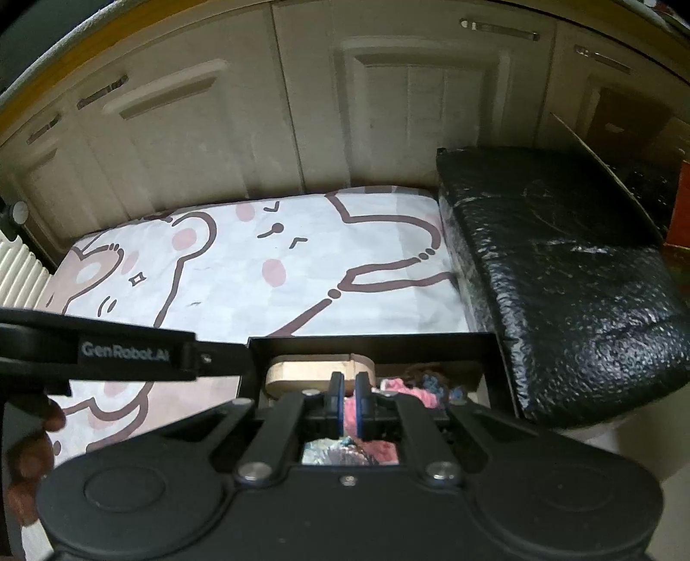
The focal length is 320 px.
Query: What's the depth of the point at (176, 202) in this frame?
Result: 47.1 cm
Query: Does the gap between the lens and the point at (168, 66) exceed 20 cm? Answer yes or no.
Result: Yes
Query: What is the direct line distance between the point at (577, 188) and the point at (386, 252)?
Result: 25.9 cm
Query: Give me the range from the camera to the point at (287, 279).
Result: 36.6 cm
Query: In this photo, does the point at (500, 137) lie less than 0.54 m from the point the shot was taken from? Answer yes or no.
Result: Yes
